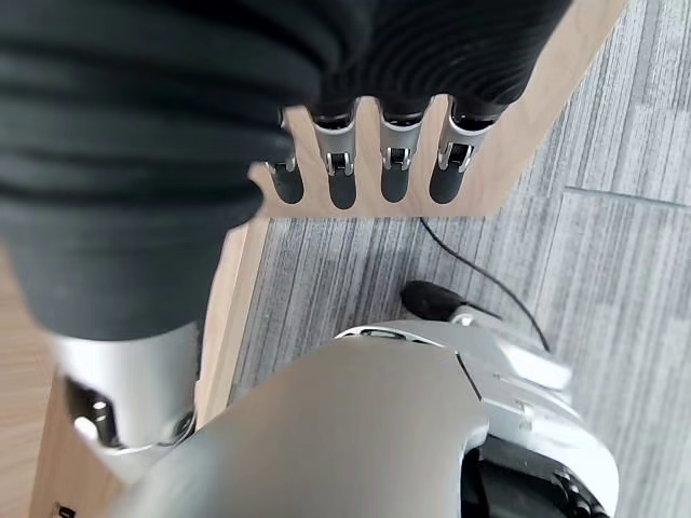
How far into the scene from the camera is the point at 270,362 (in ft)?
2.19

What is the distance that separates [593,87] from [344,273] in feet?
1.73

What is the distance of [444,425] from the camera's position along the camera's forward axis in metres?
0.08

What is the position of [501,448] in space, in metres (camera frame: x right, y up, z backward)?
(0.042, -0.042, -0.084)

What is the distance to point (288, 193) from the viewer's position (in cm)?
16.8

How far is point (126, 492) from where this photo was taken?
63mm

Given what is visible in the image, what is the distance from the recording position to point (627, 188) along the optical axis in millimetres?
552

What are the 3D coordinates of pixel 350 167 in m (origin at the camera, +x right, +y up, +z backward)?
(0.010, 0.052, -0.163)

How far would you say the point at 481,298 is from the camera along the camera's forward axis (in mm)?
591

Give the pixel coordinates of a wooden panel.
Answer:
(545, 101)

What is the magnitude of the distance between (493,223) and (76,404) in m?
0.64

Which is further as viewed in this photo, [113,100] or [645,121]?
[645,121]

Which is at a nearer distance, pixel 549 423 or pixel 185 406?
pixel 185 406

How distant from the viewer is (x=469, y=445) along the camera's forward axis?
0.07m

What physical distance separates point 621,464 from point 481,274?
0.38 metres

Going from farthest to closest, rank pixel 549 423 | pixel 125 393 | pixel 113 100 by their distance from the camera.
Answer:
pixel 549 423 → pixel 125 393 → pixel 113 100

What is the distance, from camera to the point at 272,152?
0.07 m

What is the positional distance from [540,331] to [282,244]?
19.21 inches
